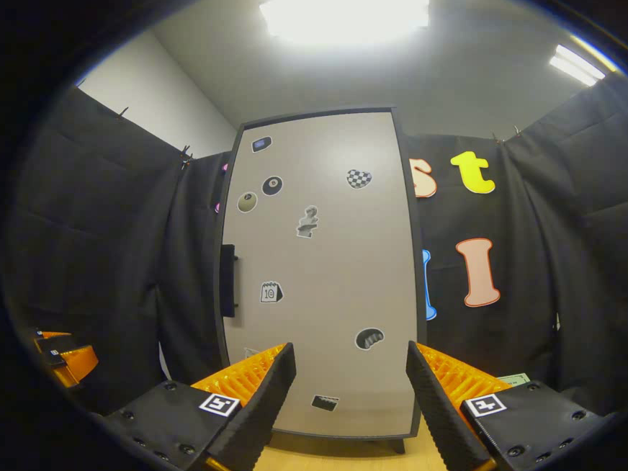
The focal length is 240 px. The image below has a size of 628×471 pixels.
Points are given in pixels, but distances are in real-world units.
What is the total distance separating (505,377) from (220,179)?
1.79 m

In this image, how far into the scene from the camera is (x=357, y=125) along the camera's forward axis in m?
0.44

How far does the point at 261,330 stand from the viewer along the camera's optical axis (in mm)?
382

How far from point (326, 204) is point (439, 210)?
675mm

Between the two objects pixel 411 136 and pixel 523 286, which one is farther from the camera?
pixel 411 136

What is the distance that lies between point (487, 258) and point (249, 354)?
91.4 centimetres

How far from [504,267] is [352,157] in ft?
2.65

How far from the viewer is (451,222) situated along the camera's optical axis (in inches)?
32.58

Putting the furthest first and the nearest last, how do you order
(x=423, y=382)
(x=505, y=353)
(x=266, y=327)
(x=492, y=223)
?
1. (x=492, y=223)
2. (x=505, y=353)
3. (x=266, y=327)
4. (x=423, y=382)

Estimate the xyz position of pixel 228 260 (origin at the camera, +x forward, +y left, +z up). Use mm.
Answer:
(391, 154, -48)

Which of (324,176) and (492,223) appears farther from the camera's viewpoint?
(492,223)

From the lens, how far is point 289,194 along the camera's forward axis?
433mm

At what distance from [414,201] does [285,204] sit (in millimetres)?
234

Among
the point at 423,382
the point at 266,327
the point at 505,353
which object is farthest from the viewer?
the point at 505,353

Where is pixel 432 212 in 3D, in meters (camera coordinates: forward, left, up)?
(0.864, -0.488, 0.115)

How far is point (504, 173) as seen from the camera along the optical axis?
76.7 centimetres

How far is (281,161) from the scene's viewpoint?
46.0cm

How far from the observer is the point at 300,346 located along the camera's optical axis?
1.176 ft

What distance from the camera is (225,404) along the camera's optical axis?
0.211ft

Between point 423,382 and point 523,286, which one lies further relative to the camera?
point 523,286

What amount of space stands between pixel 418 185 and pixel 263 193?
0.73 m

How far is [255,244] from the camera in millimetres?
425

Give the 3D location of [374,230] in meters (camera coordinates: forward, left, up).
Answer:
(0.372, -0.099, 0.009)
